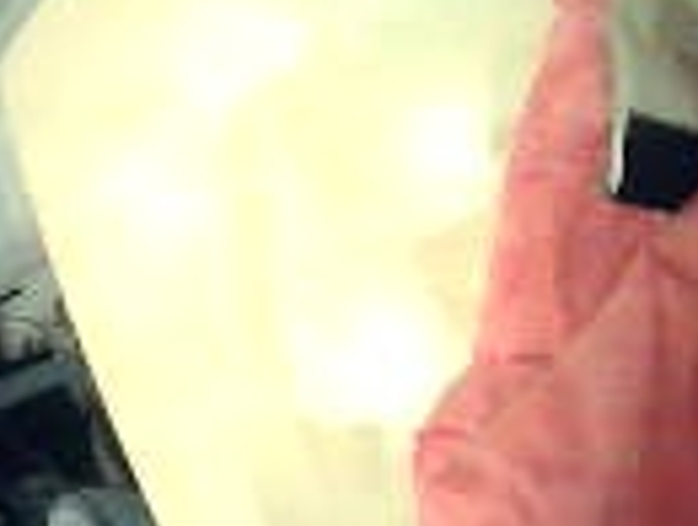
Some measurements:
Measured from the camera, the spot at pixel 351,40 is 19.4 centimetres away.
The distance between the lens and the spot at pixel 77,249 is 28.3 centimetres.
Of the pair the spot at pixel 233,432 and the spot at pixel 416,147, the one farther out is the spot at pixel 233,432.
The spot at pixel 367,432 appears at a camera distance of 21.3 centimetres.
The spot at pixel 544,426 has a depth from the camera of 15.2 centimetres.
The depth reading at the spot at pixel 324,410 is 22.1 centimetres.
